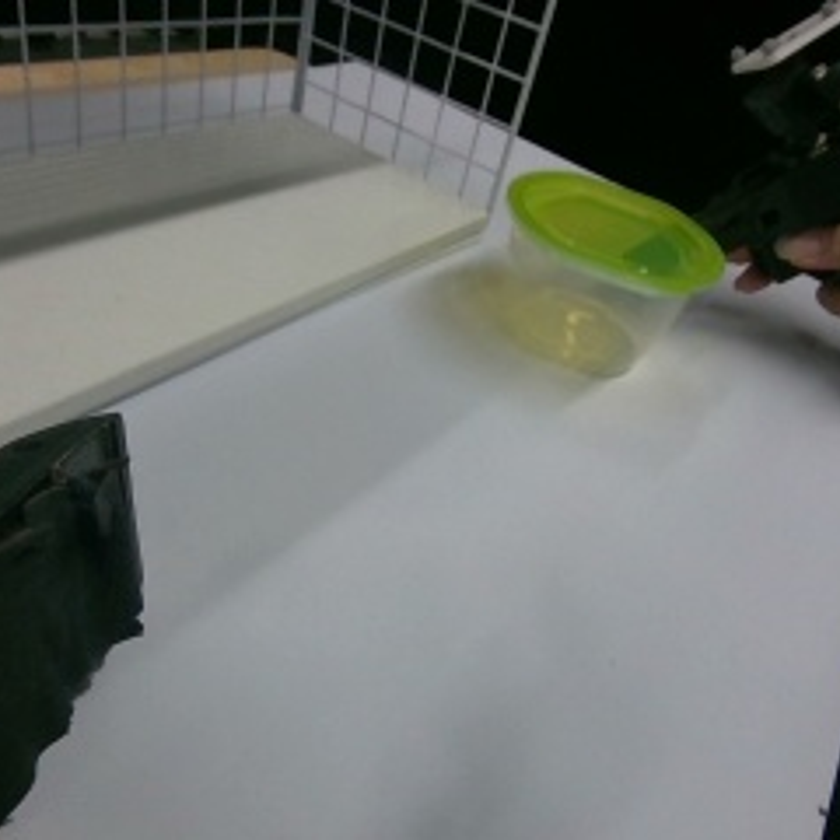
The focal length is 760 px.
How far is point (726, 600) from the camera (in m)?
0.267
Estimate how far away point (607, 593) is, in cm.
25.6
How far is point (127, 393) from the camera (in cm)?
26.5
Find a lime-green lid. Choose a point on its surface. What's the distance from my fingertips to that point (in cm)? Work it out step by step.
Where the fingertips would meet: pixel (505, 434), depth ≈ 11.2 cm
Lime-green lid: pixel (614, 232), depth ≈ 39.7 cm
Ahead = object depth - fingertip depth = 39.7 - 11.2 = 28.5 cm
Right of the fingertips ≈ 8.2 cm
Down from the fingertips ≈ -10.0 cm
Total distance = √(ahead² + right² + down²) = √(28.5² + 8.2² + (-10.0)²) = 31.3 cm
